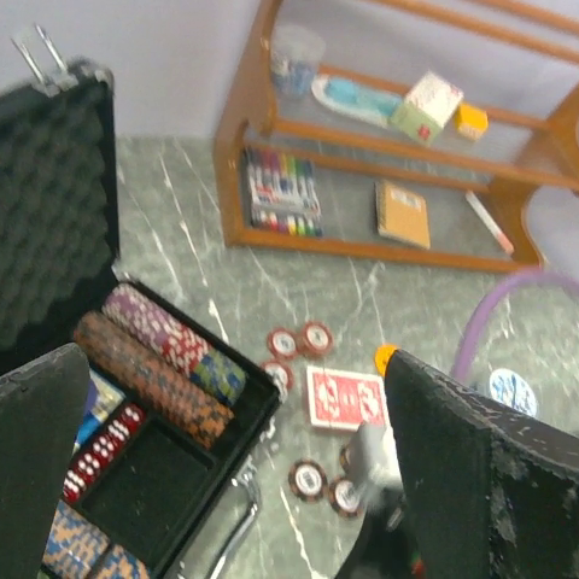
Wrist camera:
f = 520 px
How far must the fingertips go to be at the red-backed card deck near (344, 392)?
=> 422 mm
